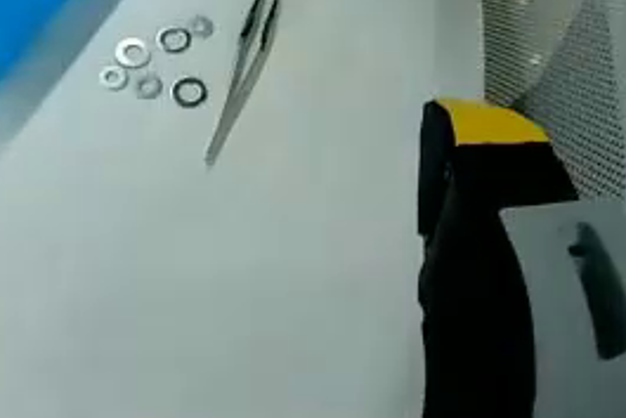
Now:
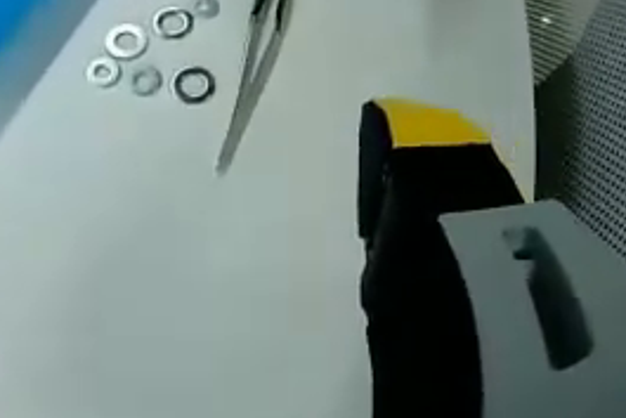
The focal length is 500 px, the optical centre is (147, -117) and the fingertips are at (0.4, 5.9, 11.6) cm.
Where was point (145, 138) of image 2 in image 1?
[146, 136]
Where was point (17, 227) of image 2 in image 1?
[33, 206]
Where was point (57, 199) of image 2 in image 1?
[69, 182]
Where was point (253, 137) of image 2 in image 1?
[237, 138]
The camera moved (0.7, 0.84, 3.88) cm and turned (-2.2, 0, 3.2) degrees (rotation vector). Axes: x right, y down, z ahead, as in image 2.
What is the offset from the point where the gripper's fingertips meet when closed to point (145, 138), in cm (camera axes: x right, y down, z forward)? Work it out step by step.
Match in image 1: (146, 136)
Lens distortion: too large to triangulate
Estimated depth ≈ 18.4 cm
Right of the camera ≈ -0.1 cm
Down from the camera ≈ 10.3 cm
Offset = (right, down, depth) - fingertips = (-0.1, 10.3, 18.4) - (0.4, 5.9, 11.6) = (-0.5, 4.4, 6.8) cm
Would the fingertips close on that exact spot? no
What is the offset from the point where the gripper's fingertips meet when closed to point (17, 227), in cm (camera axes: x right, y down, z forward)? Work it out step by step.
Match in image 1: (33, 206)
Lens distortion: too large to triangulate
Estimated depth ≈ 15.1 cm
Right of the camera ≈ -4.9 cm
Down from the camera ≈ 13.0 cm
Offset = (right, down, depth) - fingertips = (-4.9, 13.0, 15.1) - (0.4, 5.9, 11.6) = (-5.3, 7.1, 3.5) cm
Would the fingertips close on that exact spot? no
